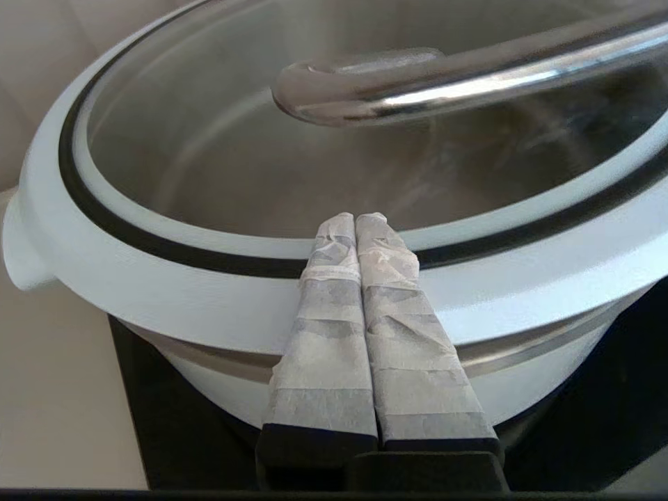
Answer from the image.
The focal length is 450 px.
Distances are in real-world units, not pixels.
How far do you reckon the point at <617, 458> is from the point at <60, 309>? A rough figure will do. 37 centimetres
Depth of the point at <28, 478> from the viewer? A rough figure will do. 26 centimetres
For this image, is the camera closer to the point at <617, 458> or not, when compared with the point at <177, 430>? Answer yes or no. yes
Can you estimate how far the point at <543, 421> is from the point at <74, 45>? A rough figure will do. 41 centimetres
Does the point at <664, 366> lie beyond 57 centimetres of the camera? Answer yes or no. no
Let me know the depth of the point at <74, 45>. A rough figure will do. 34 centimetres
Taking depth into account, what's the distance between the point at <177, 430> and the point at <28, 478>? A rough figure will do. 9 centimetres
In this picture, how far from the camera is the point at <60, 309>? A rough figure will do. 33 centimetres
